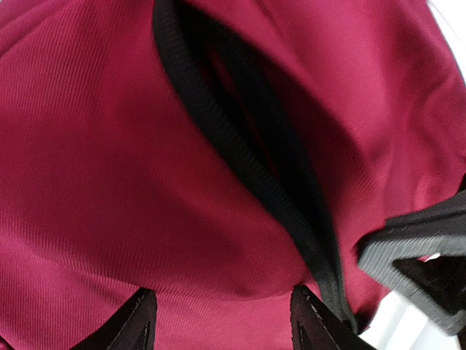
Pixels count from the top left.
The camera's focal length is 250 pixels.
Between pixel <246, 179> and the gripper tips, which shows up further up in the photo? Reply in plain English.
Pixel <246, 179> is further up in the photo.
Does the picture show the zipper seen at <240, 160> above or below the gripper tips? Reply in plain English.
The zipper seen at <240, 160> appears above the gripper tips in the picture.
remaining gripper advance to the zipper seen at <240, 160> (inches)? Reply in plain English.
0.6 inches forward.
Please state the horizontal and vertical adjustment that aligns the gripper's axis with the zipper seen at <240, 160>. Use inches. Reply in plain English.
Just 0.2 inches right and 2.1 inches up.
